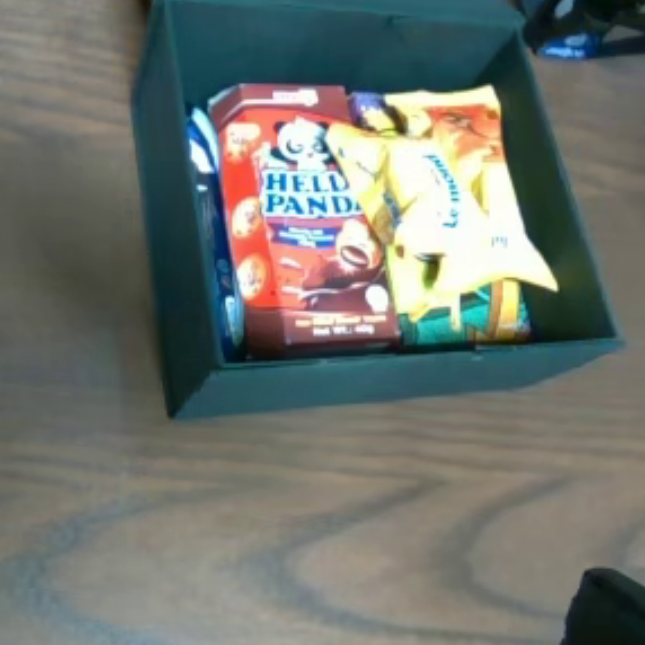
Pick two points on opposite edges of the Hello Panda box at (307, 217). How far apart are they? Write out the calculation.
True size ≈ 6.5 cm
Opposite edges: (229, 230), (361, 209)
Apparent size = √((361 - 229)² + (230 - 209)²) = 134 px
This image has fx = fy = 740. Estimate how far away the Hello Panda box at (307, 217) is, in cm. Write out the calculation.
Distance from the camera = focal length · true size / apparent size = 740 · 6.5 / 134 = 35.9 cm
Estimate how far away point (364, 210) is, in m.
0.354
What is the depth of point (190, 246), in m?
0.306
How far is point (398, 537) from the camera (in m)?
0.362
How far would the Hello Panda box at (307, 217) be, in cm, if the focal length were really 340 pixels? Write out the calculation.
Distance from the camera = focal length · true size / apparent size = 340 · 6.5 / 134 = 16.5 cm
